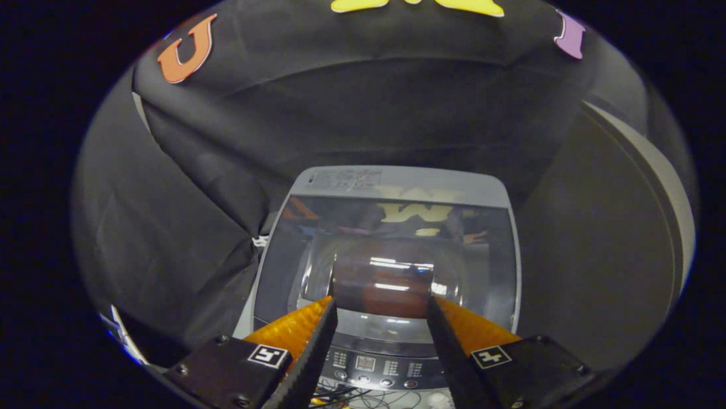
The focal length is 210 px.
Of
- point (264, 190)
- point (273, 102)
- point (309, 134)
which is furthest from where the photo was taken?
point (264, 190)

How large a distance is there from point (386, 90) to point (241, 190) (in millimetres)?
498

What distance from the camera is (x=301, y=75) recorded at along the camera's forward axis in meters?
0.265

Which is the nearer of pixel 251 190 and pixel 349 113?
pixel 349 113

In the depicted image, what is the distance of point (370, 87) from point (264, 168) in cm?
33.9

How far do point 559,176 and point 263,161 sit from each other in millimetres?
727

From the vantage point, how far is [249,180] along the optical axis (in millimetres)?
527

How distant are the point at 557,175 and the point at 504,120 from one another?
0.249 m

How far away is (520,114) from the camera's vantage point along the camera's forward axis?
0.269 meters

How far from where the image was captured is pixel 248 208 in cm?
61.2

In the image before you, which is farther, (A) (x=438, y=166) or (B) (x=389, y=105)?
(A) (x=438, y=166)

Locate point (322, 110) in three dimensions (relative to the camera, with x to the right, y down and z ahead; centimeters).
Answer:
(-7.5, -18.7, 33.3)

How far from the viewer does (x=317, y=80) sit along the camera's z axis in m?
0.275

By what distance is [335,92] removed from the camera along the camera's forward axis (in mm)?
297

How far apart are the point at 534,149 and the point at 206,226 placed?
95.7 centimetres

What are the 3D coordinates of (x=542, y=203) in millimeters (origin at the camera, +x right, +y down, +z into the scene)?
(475, -12, 417)

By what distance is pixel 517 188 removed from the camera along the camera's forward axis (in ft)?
1.450

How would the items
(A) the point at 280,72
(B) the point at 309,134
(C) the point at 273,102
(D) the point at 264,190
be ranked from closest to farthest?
(A) the point at 280,72, (C) the point at 273,102, (B) the point at 309,134, (D) the point at 264,190

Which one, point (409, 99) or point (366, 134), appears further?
point (366, 134)

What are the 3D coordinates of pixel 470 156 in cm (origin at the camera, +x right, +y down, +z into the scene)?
(21.7, -11.7, 38.5)

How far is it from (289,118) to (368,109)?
0.146 metres

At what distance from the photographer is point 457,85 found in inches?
10.04

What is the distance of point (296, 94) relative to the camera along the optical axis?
29.9 centimetres
